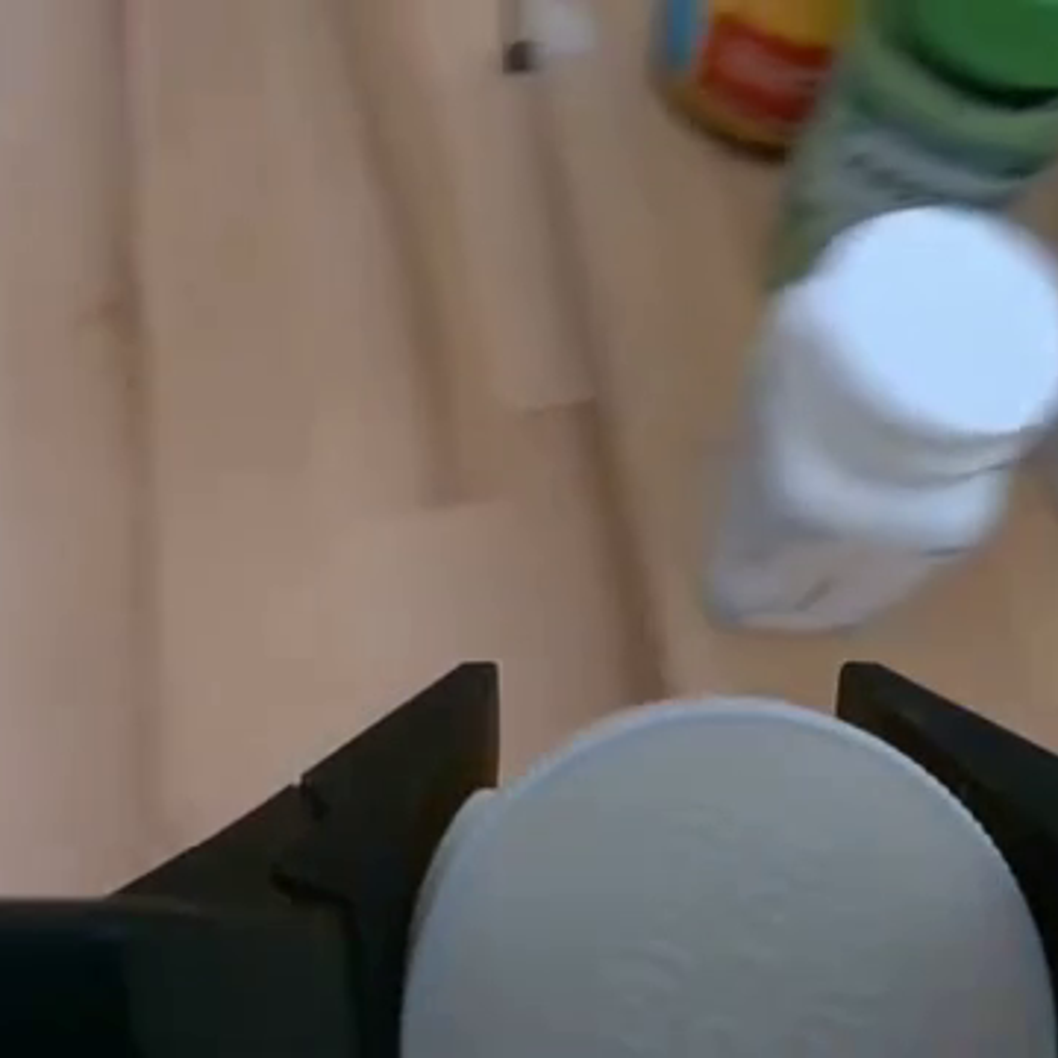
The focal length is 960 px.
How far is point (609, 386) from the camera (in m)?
0.231
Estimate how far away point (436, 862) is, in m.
0.075
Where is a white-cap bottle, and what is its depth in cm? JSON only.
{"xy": [921, 351], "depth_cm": 14.1}
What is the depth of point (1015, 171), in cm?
18.0
